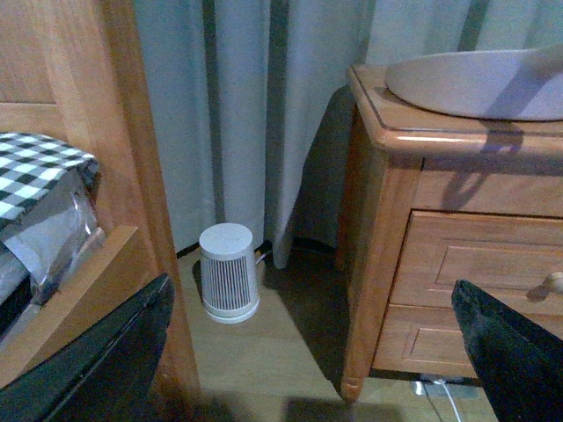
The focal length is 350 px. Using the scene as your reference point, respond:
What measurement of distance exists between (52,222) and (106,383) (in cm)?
28.2

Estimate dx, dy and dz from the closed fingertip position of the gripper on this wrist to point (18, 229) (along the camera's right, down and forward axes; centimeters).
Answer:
(-21.2, -1.1, 16.7)

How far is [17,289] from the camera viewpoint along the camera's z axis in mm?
261

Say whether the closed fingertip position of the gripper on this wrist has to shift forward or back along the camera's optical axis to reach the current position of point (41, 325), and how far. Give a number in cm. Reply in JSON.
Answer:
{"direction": "forward", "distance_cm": 14.4}

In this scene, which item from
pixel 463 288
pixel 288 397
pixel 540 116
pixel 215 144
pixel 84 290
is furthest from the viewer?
pixel 215 144

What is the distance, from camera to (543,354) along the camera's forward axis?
69mm

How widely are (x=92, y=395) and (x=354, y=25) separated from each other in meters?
0.719

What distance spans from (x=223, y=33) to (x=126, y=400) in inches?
26.38

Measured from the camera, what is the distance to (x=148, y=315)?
0.278ft

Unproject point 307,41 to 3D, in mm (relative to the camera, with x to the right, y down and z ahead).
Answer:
(46, -304, 610)

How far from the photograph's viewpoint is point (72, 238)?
31.7 centimetres

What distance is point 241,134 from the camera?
721 mm

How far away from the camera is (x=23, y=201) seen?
25.1cm

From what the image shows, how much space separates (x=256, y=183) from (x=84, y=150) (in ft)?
1.558

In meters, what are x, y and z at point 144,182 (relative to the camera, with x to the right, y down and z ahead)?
(-0.141, -0.035, 0.362)

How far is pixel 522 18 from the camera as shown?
564 millimetres

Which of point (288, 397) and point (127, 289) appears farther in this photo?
point (288, 397)

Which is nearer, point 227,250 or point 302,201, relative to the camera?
point 227,250

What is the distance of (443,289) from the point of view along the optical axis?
445 mm

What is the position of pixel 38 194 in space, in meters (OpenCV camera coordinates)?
(-0.181, -0.016, 0.259)

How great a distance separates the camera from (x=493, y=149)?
0.331 m

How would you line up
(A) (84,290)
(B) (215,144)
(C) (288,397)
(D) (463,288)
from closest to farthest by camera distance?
(D) (463,288) → (A) (84,290) → (C) (288,397) → (B) (215,144)

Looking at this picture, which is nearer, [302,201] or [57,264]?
[57,264]

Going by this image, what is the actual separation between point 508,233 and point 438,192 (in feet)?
0.321

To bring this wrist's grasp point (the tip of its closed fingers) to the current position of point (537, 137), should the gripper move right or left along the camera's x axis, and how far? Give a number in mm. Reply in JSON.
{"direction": "right", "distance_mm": 232}

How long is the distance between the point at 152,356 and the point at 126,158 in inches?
11.18

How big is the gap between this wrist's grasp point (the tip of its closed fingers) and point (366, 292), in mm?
389
